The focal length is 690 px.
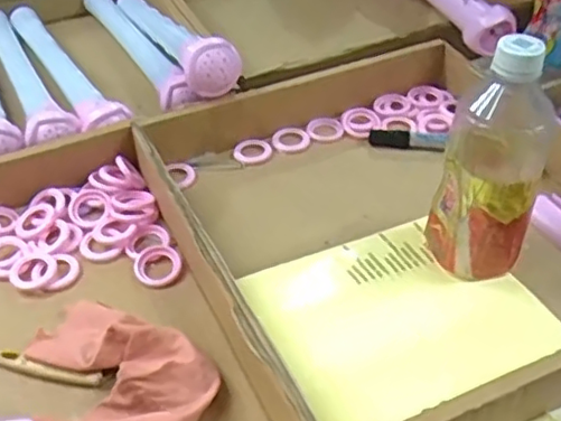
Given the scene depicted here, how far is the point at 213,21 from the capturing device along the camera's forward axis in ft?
2.795

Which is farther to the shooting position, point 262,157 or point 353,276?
point 262,157

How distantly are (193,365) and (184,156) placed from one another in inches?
9.85

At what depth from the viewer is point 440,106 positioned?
2.345 feet

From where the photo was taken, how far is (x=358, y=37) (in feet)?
2.657

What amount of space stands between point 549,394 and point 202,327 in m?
0.241

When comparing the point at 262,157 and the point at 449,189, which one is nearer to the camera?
the point at 449,189

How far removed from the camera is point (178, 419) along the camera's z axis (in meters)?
0.432

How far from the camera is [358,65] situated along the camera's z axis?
0.698m

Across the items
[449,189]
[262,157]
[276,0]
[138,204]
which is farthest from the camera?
[276,0]

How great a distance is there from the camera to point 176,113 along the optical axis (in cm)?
62.5

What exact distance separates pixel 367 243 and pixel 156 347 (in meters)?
0.193

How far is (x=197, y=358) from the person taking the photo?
0.463 meters

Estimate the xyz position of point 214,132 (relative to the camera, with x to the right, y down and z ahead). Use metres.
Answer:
(-0.063, -0.074, 0.653)

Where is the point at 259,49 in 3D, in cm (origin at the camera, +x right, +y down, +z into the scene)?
(-2.6, -19.3, 82.3)

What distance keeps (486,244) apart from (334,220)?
0.460 feet

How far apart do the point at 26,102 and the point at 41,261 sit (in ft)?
0.712

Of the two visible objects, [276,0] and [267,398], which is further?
[276,0]

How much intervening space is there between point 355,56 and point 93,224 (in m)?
0.311

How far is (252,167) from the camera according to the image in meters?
0.648

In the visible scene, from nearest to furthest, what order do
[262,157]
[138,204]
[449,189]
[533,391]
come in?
[533,391] → [449,189] → [138,204] → [262,157]

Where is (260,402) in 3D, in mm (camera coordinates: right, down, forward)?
(-14, 129, 463)

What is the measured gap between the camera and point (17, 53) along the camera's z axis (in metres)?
0.768
